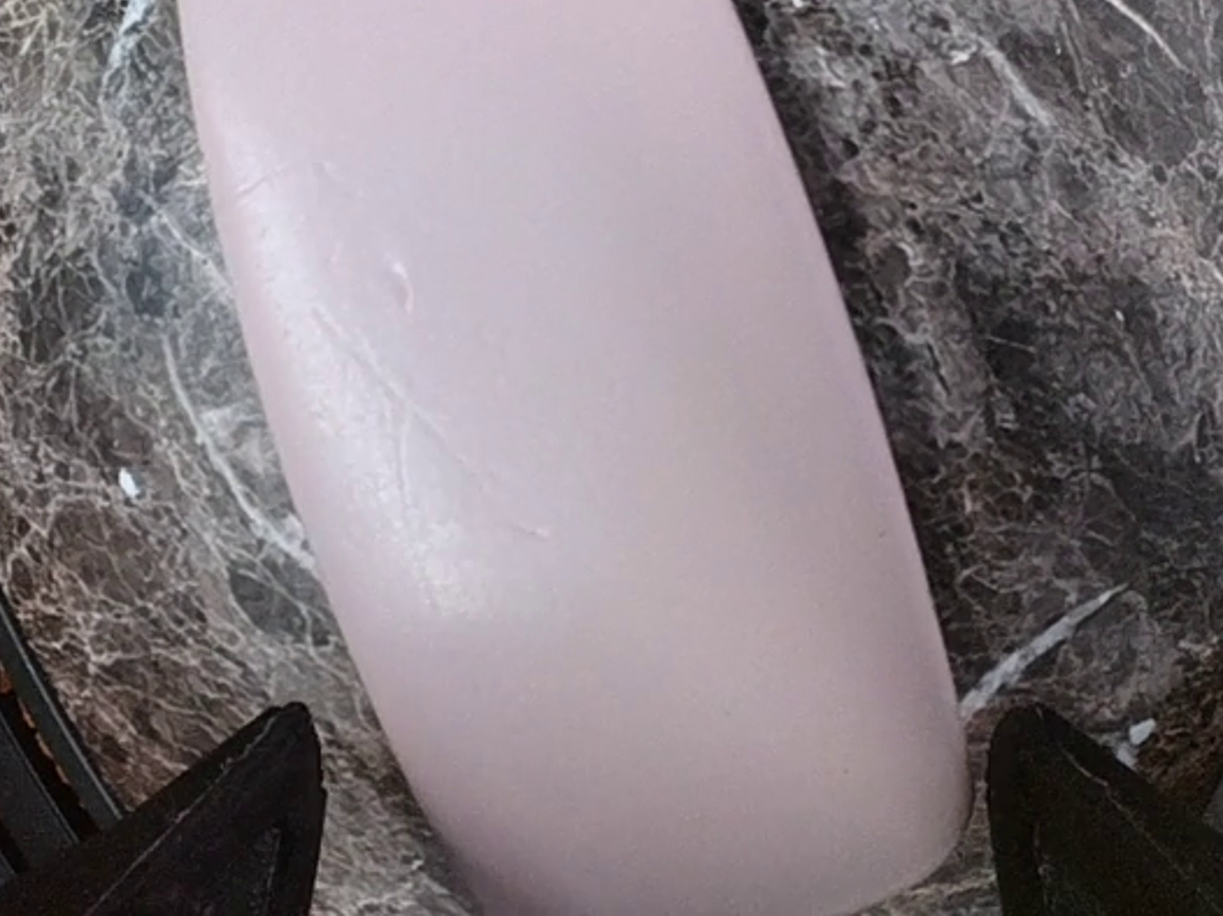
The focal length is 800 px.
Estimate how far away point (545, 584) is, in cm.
8.4
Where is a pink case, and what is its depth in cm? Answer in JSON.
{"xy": [552, 345], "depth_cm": 8.4}
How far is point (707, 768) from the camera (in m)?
0.084
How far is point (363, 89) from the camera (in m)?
0.084
